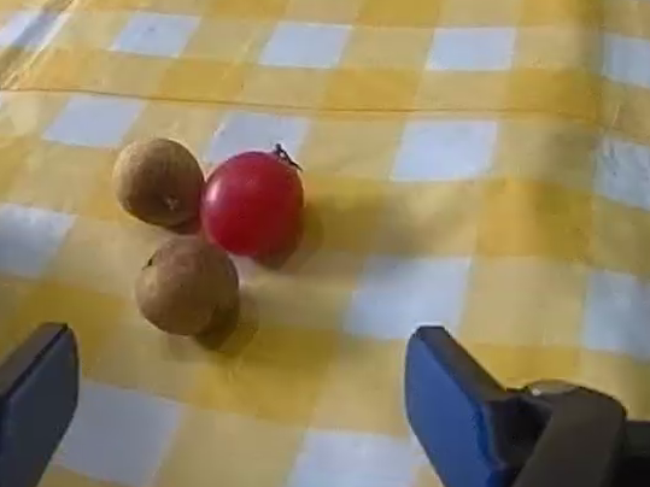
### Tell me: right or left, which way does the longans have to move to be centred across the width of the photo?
right

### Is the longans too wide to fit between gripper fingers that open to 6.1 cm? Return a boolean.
false

